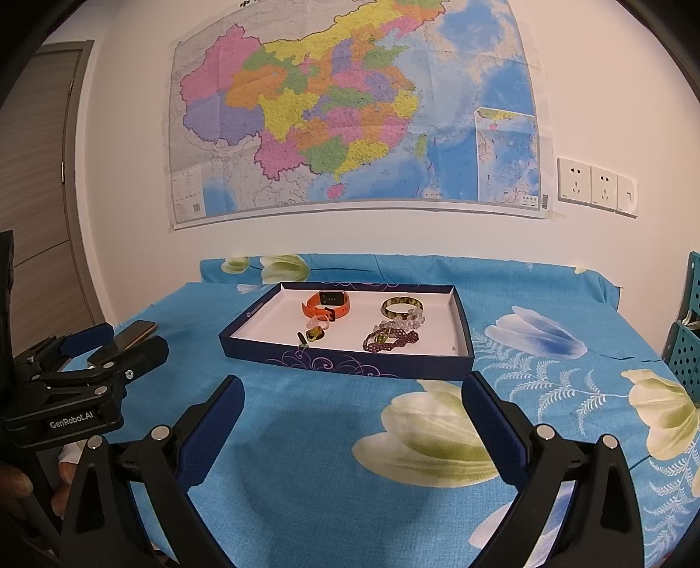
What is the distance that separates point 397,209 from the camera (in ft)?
1.60

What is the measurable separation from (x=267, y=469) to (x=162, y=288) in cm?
83.7

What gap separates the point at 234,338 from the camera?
29.8 centimetres

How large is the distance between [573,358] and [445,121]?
17.34 inches

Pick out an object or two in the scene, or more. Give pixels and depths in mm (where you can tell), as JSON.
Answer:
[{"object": "dark red bead string", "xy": [390, 340]}, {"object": "clear bead bracelet", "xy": [405, 321]}, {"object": "small green pendant", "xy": [314, 335], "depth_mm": 346}, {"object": "shallow dark-blue tray", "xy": [346, 365], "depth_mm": 274}, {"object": "orange watch", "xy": [327, 304]}]

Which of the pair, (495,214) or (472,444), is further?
(495,214)

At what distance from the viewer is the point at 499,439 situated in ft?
0.23

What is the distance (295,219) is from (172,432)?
21.09 inches

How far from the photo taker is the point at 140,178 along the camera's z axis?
1.974ft

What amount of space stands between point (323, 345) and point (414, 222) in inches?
11.95

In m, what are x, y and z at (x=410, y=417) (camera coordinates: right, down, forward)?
(0.052, 0.102, 0.218)

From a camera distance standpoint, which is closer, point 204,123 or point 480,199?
point 480,199

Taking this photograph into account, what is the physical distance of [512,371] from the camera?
9.89 inches

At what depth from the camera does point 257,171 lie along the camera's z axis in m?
0.52

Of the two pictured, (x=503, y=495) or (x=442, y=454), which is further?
(x=442, y=454)

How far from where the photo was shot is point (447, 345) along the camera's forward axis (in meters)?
0.31

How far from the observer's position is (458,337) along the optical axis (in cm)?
32.1

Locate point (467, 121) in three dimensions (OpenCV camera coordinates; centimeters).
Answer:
(21.2, -33.3, 37.7)
